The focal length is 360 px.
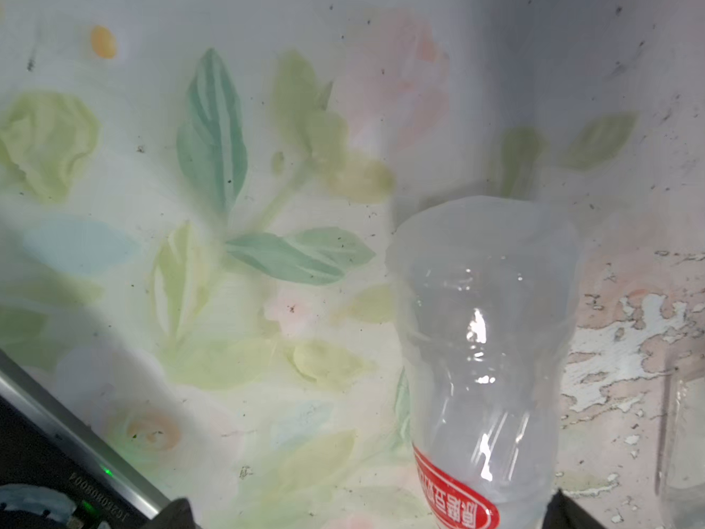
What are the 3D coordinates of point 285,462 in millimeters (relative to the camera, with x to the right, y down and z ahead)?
(-34, 95, 175)

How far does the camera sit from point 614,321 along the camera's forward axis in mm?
162

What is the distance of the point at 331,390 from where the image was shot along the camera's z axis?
165 mm

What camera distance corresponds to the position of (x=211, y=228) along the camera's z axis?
5.67 inches

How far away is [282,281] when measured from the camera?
0.494 ft

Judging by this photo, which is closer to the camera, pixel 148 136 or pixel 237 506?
pixel 148 136

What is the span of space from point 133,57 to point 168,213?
47 millimetres

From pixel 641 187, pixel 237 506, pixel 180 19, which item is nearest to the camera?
pixel 180 19

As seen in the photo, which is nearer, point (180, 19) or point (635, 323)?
point (180, 19)

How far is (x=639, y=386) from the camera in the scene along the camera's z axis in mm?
173

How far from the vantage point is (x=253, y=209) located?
14.3 cm

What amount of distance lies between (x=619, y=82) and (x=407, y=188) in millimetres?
86

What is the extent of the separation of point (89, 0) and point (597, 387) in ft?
0.82

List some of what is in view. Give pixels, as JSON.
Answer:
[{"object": "red-labelled bottle", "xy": [478, 378]}]

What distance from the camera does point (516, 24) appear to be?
131mm

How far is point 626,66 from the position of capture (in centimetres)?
13.6

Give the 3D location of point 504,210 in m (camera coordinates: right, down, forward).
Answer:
(0.061, -0.019, 0.145)

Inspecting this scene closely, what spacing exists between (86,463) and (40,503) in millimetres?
20
